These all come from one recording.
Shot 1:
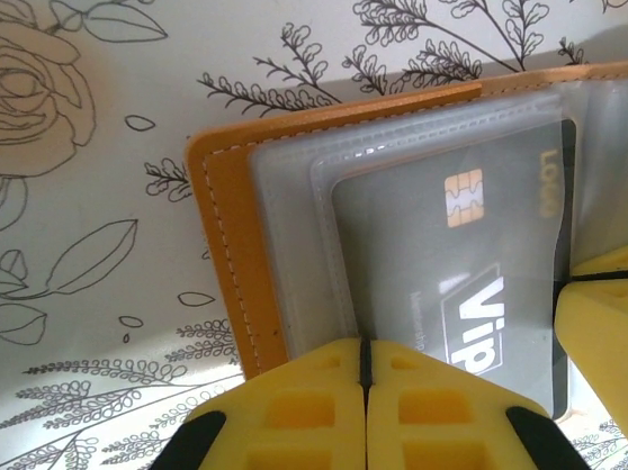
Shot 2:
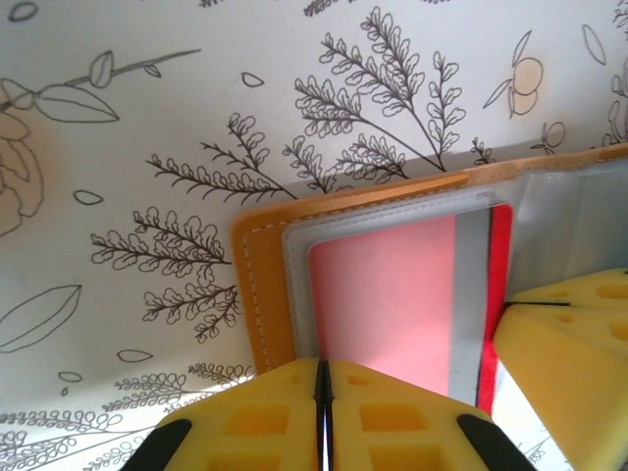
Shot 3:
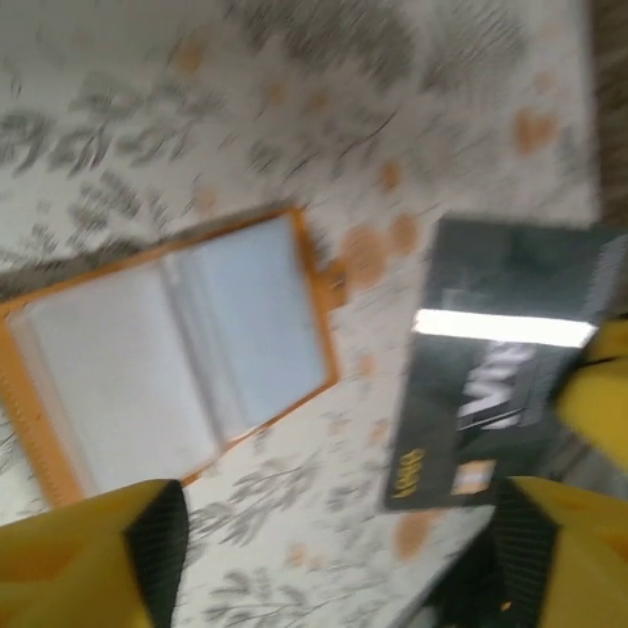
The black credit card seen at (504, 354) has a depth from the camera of 13.0 centimeters.
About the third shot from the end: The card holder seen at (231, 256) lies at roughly 8.4 centimeters from the camera.
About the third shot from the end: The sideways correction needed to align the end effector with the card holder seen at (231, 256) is 2.6 centimeters to the left.
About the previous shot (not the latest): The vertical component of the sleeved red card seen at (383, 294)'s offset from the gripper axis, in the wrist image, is 1.8 centimeters up.
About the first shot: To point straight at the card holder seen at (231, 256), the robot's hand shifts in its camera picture up.
